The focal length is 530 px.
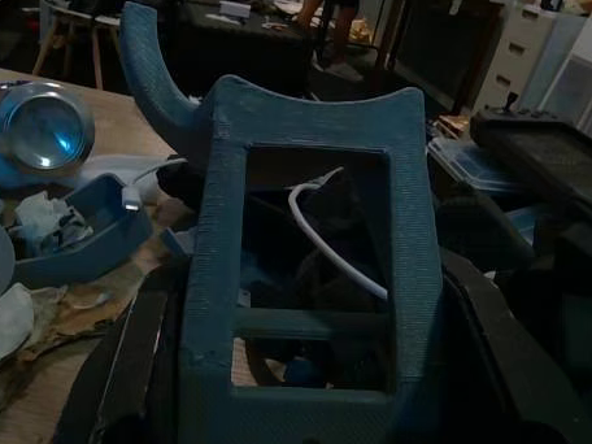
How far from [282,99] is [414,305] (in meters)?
0.04

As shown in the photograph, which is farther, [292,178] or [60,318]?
[60,318]

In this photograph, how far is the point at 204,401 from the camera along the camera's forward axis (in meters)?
0.08

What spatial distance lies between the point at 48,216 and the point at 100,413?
0.844ft

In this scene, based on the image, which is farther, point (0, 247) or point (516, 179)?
point (516, 179)

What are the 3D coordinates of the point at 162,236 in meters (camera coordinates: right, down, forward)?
(-0.088, 0.010, 0.348)

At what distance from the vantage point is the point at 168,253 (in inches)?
13.52

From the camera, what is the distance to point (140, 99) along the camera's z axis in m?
0.10

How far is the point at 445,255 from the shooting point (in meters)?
0.10

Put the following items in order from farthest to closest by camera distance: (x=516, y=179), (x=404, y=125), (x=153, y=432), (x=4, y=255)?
(x=516, y=179)
(x=4, y=255)
(x=404, y=125)
(x=153, y=432)

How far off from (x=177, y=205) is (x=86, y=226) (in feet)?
0.31

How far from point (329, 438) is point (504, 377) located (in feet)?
0.09

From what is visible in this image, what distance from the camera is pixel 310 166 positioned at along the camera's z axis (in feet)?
0.32

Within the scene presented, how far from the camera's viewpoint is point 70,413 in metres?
0.07

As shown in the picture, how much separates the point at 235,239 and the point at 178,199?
324mm

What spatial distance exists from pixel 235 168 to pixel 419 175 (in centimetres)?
3.1

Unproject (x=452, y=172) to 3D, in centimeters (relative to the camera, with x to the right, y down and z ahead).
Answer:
(13.8, -4.5, 47.8)

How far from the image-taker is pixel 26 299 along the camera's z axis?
0.23m

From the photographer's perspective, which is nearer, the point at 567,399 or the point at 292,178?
the point at 567,399

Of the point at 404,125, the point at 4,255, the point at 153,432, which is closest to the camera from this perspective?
the point at 153,432

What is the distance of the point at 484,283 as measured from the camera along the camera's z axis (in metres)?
0.09

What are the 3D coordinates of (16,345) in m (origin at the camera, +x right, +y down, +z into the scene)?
(-0.114, 0.050, 0.212)

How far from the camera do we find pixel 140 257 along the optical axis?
337 mm
